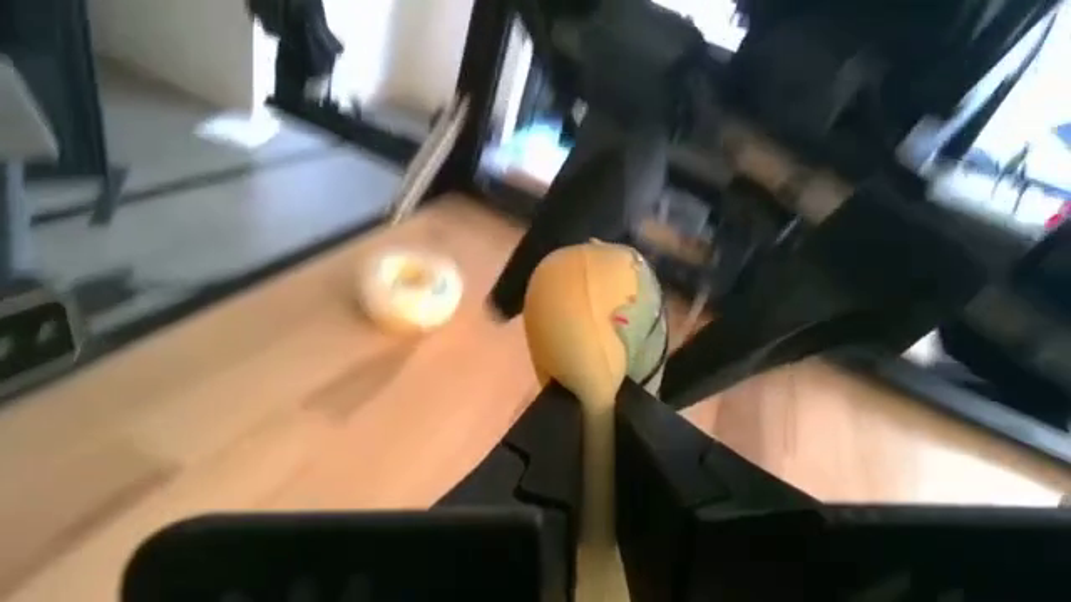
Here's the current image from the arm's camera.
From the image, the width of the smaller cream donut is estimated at 76 mm.
